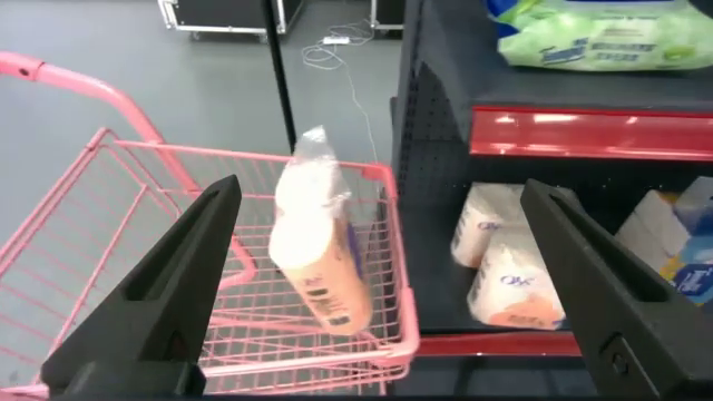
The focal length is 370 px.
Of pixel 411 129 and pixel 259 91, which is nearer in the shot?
pixel 411 129

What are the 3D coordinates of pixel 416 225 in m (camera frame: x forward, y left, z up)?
(0.753, -0.124, -0.037)

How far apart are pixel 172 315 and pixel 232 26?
7.915 feet

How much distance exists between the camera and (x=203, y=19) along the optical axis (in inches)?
82.79

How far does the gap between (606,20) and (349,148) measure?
137.5 cm

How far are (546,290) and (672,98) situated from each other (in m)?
0.306

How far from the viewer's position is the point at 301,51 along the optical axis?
2.210 metres

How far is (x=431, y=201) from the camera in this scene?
0.781 metres

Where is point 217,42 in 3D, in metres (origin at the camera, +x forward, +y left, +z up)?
(2.298, 0.869, 1.041)

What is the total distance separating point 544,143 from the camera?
0.974ft

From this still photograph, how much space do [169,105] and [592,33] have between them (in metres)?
1.956

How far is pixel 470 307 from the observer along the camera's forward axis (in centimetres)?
60.0

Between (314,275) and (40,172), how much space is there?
5.668 ft

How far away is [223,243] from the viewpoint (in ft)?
0.365

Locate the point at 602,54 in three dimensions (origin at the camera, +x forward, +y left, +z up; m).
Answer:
(0.319, -0.217, 0.135)

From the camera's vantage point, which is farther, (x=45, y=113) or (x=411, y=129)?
(x=45, y=113)

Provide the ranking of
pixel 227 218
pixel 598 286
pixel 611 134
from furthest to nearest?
pixel 611 134 → pixel 227 218 → pixel 598 286

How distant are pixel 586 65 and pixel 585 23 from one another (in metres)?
0.039

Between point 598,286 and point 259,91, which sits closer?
point 598,286

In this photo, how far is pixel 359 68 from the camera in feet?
6.816

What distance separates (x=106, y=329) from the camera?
0.072 meters

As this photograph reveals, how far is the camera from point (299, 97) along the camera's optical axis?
6.270 feet

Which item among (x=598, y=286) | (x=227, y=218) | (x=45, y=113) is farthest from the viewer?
(x=45, y=113)
